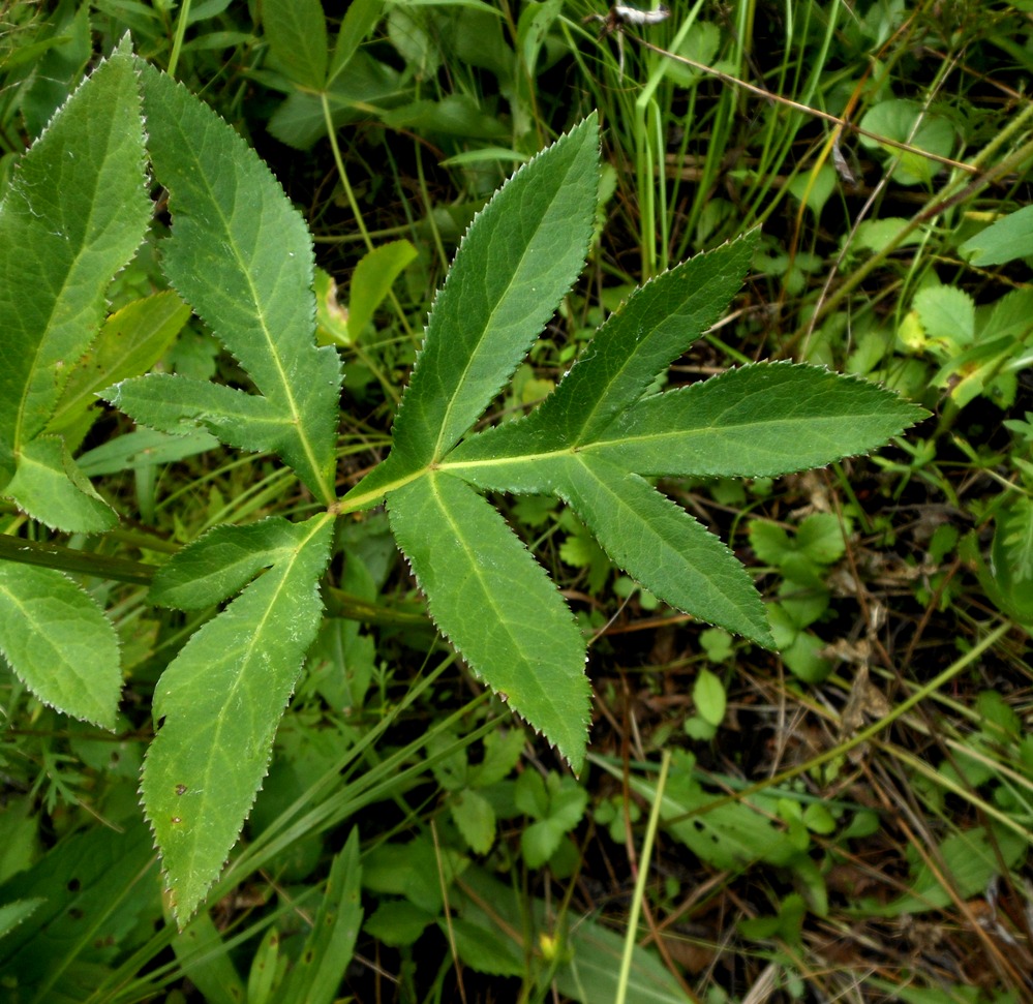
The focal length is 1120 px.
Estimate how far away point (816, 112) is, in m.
0.33
